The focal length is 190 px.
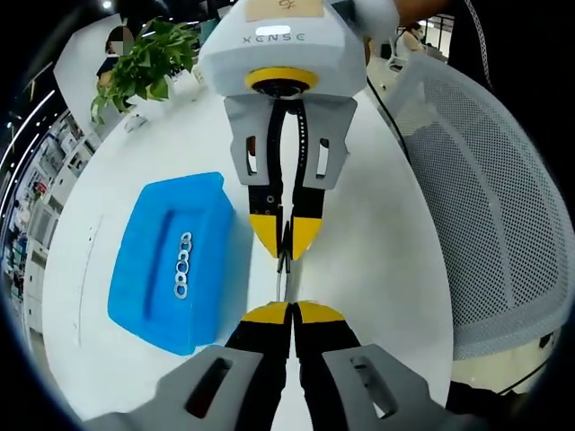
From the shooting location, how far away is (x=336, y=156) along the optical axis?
0.119m

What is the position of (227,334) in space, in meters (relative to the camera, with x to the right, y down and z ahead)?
(-0.059, 0.109, 0.143)

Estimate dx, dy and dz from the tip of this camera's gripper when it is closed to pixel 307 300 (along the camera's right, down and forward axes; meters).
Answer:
(0.011, 0.015, 0.039)

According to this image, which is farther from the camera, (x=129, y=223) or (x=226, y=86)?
(x=129, y=223)

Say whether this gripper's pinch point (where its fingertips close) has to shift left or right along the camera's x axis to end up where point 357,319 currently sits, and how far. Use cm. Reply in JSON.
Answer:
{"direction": "right", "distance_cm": 5.4}

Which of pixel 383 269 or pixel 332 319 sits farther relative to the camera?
pixel 383 269

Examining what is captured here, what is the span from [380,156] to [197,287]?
10.40 inches

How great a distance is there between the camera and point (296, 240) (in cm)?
14.5

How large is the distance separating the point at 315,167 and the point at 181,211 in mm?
189

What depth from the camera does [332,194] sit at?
0.210 m

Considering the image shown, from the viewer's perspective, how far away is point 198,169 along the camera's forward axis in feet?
0.867

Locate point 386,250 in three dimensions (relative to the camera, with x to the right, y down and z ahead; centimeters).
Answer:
(9.4, 3.3, 16.9)

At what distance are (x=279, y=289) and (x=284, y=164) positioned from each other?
15.7cm

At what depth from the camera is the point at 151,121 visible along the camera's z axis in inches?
17.82

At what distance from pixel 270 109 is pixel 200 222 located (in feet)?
0.516

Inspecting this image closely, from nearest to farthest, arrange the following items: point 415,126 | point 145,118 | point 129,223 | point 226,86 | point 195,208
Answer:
point 226,86, point 129,223, point 195,208, point 415,126, point 145,118

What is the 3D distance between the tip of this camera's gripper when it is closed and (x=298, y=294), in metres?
0.045

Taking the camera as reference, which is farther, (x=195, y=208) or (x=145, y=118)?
(x=145, y=118)

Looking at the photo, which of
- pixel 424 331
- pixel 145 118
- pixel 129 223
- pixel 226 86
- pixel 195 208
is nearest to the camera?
pixel 226 86

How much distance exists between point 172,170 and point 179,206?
11.1 cm

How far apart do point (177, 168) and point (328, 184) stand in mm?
272

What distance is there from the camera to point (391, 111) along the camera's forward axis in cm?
29.6

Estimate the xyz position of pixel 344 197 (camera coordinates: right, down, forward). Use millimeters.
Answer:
(60, -22, 207)

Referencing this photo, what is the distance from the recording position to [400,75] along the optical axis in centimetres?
23.4

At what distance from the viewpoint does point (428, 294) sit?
13.8 centimetres

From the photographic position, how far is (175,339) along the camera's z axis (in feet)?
0.366

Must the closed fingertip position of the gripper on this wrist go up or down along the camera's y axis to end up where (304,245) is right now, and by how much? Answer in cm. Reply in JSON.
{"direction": "up", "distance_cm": 3.6}
